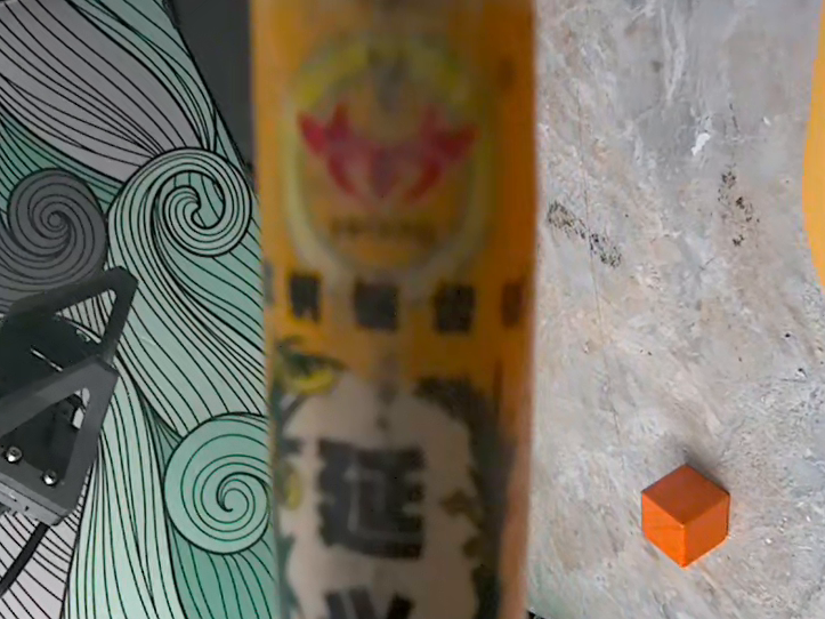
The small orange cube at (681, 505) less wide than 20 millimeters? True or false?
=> false
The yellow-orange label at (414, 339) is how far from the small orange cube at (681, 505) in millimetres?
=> 342 millimeters
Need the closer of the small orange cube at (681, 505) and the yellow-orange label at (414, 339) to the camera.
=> the yellow-orange label
